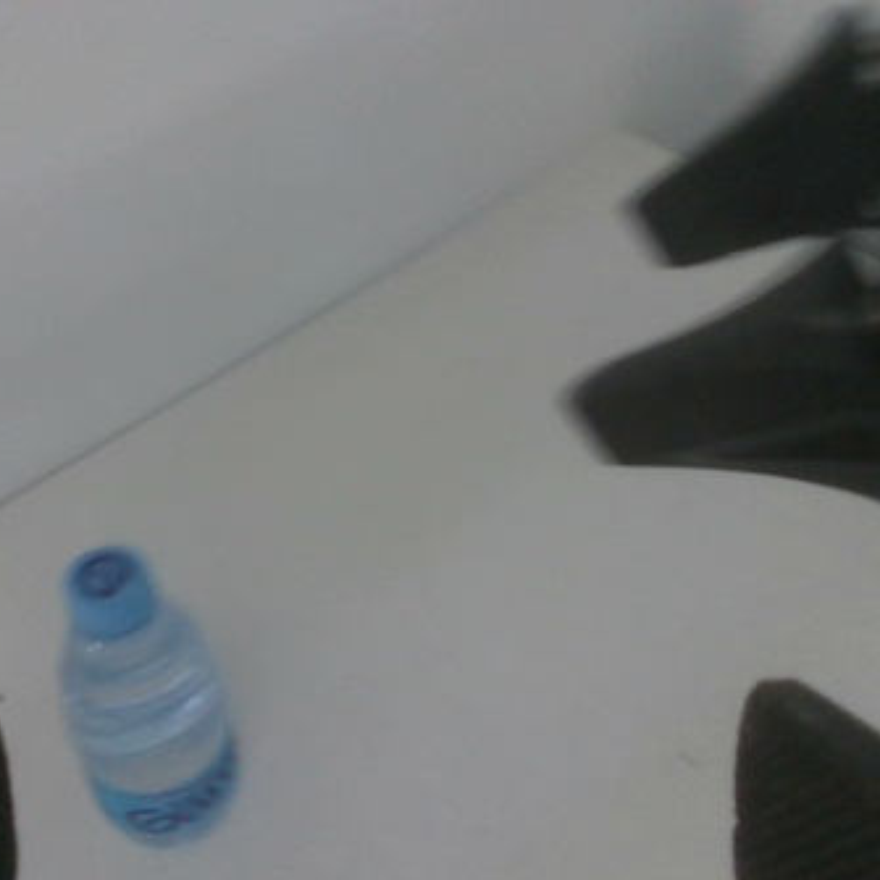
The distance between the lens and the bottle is 43.2 cm.
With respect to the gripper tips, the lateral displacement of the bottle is 7.4 cm to the left.
